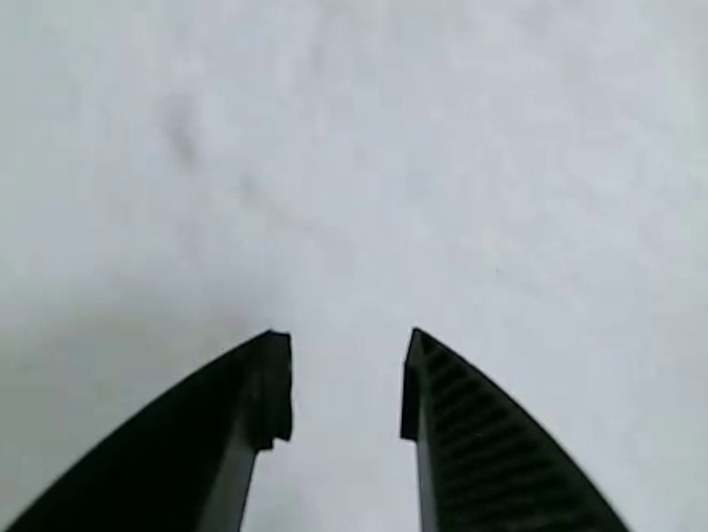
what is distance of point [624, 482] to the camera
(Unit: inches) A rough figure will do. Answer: 6
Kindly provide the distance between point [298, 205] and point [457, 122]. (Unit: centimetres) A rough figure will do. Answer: 4
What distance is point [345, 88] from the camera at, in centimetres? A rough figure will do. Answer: 18
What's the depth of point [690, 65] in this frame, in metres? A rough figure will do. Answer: 0.18
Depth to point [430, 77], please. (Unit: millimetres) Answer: 178
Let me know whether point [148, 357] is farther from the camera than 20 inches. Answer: no
